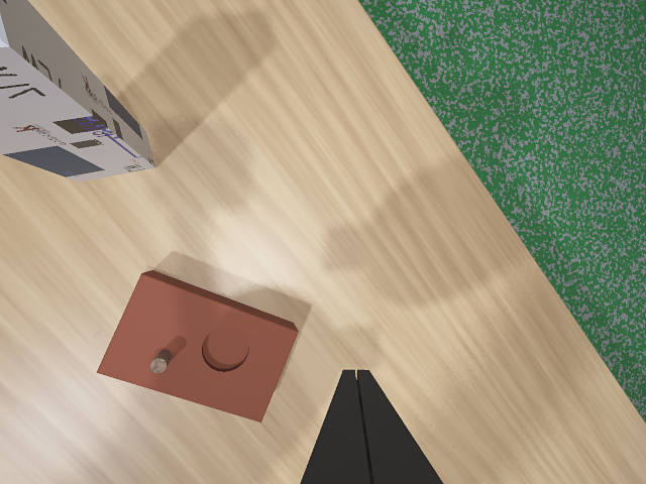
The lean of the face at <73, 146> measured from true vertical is 0 deg.
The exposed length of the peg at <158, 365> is 13mm.
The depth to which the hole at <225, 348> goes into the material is 4mm.
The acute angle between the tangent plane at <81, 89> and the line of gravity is 0 deg.
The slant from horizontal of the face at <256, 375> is 0 deg.
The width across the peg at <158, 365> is 7mm.
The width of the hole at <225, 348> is 23mm.
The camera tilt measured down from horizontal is 77 deg.
